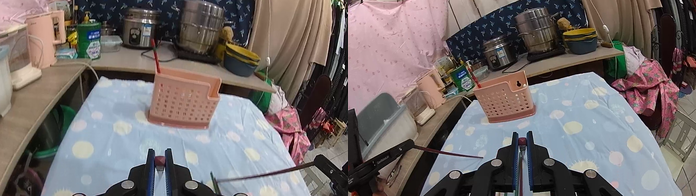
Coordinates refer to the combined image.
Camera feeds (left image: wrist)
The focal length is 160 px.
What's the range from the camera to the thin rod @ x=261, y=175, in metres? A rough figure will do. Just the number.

0.34

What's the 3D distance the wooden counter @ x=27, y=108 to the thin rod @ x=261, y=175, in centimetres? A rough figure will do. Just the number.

66

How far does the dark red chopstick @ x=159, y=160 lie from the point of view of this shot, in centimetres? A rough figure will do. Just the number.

12

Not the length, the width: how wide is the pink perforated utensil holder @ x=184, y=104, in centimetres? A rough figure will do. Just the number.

18

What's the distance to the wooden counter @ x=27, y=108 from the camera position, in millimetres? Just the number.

345

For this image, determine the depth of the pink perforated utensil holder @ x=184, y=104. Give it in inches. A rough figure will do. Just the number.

16

